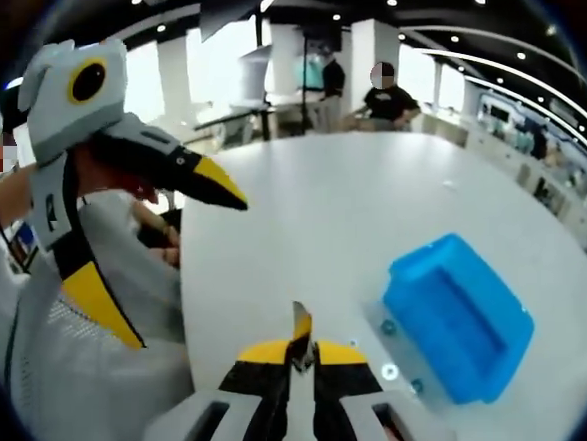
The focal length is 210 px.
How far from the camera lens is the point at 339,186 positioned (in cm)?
41.2

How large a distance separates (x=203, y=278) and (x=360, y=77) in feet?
13.975

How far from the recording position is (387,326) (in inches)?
7.16

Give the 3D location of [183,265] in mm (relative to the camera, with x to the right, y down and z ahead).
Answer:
(-152, 60, 261)

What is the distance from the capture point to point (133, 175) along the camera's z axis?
0.432 feet

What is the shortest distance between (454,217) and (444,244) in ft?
0.580

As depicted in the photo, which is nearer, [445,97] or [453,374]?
[453,374]

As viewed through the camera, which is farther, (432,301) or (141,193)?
(432,301)

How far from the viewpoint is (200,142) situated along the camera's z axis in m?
3.464

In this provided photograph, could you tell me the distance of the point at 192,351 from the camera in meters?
0.166

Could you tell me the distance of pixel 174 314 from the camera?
0.211m

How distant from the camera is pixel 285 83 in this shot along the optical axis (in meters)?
3.492

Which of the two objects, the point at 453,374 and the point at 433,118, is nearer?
the point at 453,374

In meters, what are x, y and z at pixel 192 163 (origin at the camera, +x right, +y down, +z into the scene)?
(-0.073, -0.042, 0.138)

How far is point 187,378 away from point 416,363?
0.232 metres

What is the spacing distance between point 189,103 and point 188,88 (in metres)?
0.303

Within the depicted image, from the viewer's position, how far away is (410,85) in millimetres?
3596
